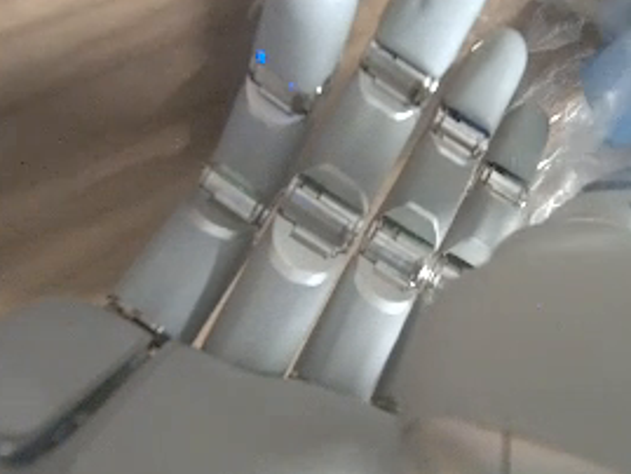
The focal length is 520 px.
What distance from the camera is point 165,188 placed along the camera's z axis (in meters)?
0.139

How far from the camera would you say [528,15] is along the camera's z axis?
13.2cm

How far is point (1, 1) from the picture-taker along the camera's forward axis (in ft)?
0.284

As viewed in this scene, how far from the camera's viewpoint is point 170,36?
0.105m

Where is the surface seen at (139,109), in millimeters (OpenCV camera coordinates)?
(-37, -25, 116)

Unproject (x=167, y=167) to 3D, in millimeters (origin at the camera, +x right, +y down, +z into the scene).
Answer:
(-36, -16, 134)

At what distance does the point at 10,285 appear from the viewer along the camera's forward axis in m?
0.141

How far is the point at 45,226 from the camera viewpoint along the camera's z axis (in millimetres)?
130

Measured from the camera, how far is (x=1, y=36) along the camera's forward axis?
0.297 feet

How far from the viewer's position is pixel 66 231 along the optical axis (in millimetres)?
136

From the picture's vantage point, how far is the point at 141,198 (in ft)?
0.455
